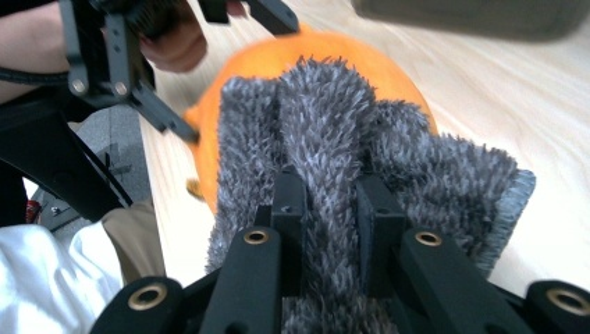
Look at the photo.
### How far does the camera sit from the surface at [103, 252]? Use a full sentence.
Relative to the camera, the surface at [103, 252] sits at a depth of 31.8cm.

### Estimate how far from the lens the surface at [285, 255] is. Use a full sentence.
The surface at [285, 255] lies at roughly 7.5cm from the camera.

### How much distance lies between the surface at [285, 255] and the surface at [210, 18], point to point? Use a full sentence.
The vector from the surface at [285, 255] to the surface at [210, 18] has a length of 19.7cm.

### Give me the depth of the surface at [157, 41]. Use a full sentence.
The z-distance from the camera to the surface at [157, 41] is 21.5cm.

### How far away does the surface at [436, 244] sit from the point where this was shot? Use a full sentence.
Measured from the camera, the surface at [436, 244] is 6.7cm away.

### Between the surface at [210, 18] and the surface at [379, 297], which is nearer the lens? Use a full sentence.
Of the surface at [379, 297] and the surface at [210, 18], the camera is closer to the surface at [379, 297].

